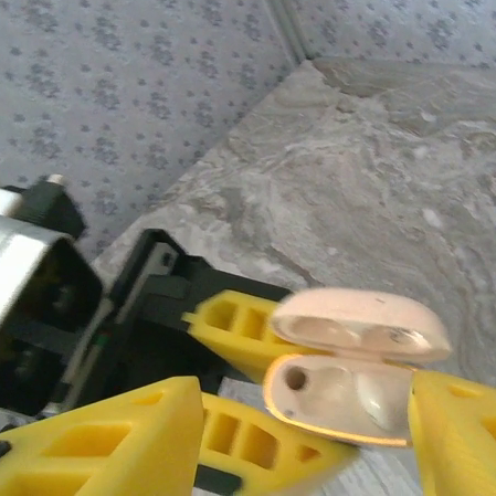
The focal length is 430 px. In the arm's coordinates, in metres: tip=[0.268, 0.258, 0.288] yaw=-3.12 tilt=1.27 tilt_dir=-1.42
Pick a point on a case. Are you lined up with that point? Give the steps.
Case: at (355, 397)
Where the gripper would land, going straight down: (353, 446)
Offset right in the image ≈ 0.002 m
Offset up in the image ≈ 0.012 m
Image right, in the arm's axes = (cos(yaw), sin(yaw)) = (cos(-3.12), sin(-3.12)) = (-1.000, -0.022)
Image up, in the arm's axes = (-sin(yaw), cos(yaw)) = (0.022, -1.000)
Move = offset right * image right + offset up * image up = 0.002 * (-1.000, -0.022) + 0.012 * (0.022, -1.000) = (-0.002, -0.012) m
Target = tip + move = (0.268, 0.258) + (-0.002, -0.012) = (0.266, 0.246) m
Length of the move = sqrt((-0.002)^2 + (-0.012)^2) = 0.012 m
Lined up (within 0.02 m)? 0.012 < 0.02, so yes
